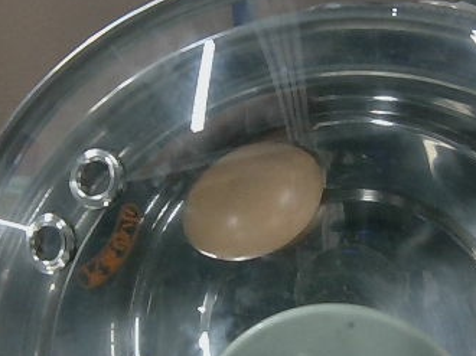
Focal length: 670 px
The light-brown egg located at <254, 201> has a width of 5.3 centimetres.
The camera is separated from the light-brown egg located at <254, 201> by 23.9 centimetres.
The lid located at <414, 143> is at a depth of 22.7 centimetres.
